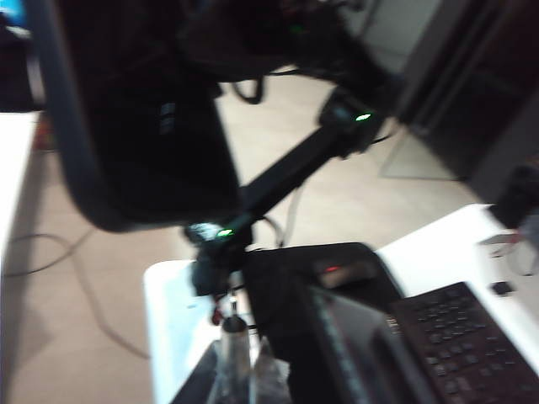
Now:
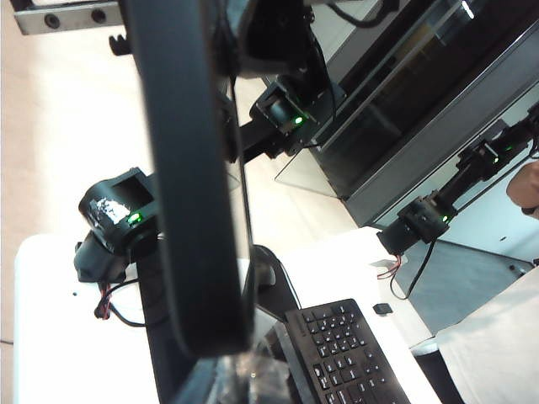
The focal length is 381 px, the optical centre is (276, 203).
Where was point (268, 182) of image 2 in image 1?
[373, 180]
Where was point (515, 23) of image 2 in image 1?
out of view
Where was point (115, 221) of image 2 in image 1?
[207, 238]
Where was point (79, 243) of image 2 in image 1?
[192, 263]
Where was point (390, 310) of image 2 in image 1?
[512, 289]
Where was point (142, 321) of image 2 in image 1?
[253, 323]
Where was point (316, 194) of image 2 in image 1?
[430, 181]
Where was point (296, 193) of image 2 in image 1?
[406, 183]
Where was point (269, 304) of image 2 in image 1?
[369, 297]
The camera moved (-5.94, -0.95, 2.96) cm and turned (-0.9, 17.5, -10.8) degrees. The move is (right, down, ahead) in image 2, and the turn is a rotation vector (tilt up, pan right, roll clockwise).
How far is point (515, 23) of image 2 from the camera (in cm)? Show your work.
Same point in image 1: out of view, so can't triangulate
Estimated depth ≈ 273.5 cm
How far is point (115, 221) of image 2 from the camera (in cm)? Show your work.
Same point in image 1: (207, 238)
Lens distortion: small
With the camera's turn undone = (207, 238) rotated by (0.9, -17.5, 10.8) degrees = (71, 209)
Disparity in x = 71 - 115 = -44 px
Pixels from centre = 71 - 276 = -205 px
Depth = (focal length · move right - pixels from centre · move ahead) / disparity = (381 · (-5.94) - (-205) · 2.96) / (-44) = (-2263.14 - (-606.8)) / (-44) = -1656.34 / (-44) = 37.6 cm
